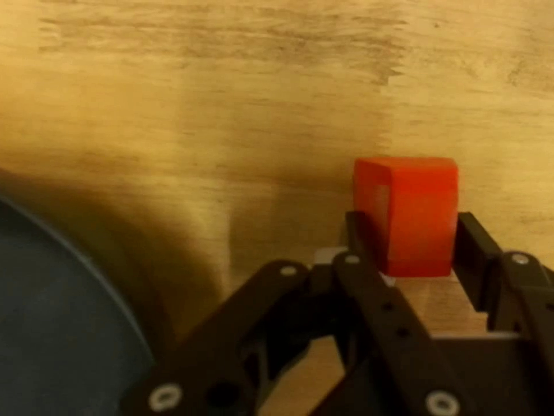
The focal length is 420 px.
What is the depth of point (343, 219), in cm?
17.3
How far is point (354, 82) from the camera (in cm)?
16.7
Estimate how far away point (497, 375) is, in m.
0.086
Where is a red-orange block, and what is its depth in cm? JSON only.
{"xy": [406, 186], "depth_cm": 13.9}
